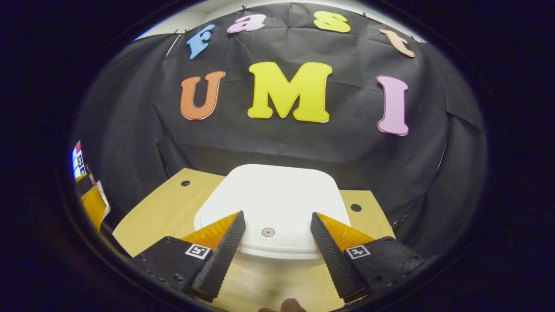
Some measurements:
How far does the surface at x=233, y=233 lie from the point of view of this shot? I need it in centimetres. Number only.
10.8

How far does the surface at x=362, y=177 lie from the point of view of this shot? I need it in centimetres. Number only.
59.3

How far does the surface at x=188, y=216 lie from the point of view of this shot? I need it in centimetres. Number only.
42.3

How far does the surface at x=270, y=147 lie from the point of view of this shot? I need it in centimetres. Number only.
60.7

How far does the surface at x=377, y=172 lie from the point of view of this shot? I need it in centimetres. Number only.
55.6

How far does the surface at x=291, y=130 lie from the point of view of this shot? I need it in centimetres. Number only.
56.0

